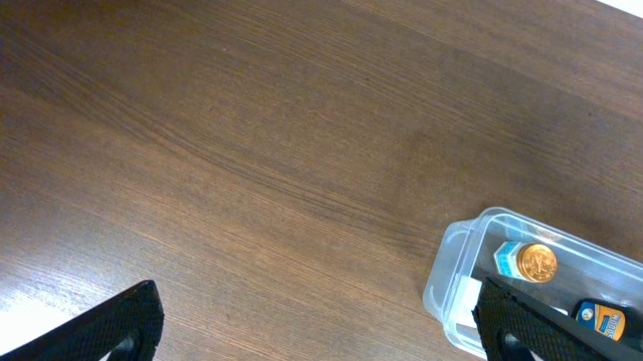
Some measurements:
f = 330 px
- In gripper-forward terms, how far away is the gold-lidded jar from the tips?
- About 7.8 inches, forward only.
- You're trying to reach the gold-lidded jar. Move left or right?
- The gold-lidded jar? right.
